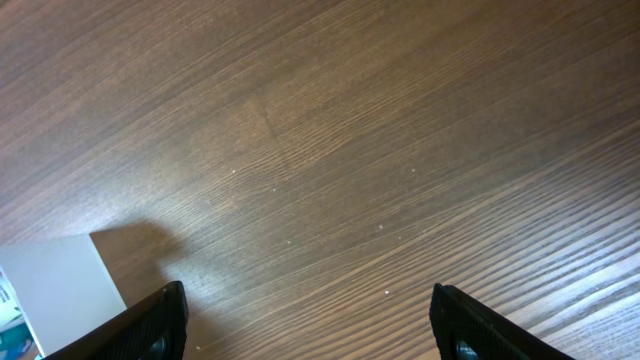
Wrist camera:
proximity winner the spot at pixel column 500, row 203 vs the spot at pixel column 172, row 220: The spot at pixel column 500, row 203
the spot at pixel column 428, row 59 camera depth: 13in
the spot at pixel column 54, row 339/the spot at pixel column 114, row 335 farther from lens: The spot at pixel column 54, row 339
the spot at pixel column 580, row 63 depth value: 12in
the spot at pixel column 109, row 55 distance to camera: 16in
